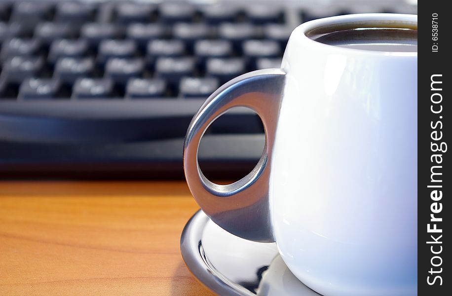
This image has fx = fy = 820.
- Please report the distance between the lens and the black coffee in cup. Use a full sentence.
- Seen from the camera, the black coffee in cup lies at a depth of 250 millimeters.
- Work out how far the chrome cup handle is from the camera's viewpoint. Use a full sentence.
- Seen from the camera, the chrome cup handle lies at a depth of 251 millimeters.
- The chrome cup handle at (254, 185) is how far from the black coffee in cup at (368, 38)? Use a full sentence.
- The chrome cup handle at (254, 185) lies at a distance from the black coffee in cup at (368, 38) of about 57 millimeters.
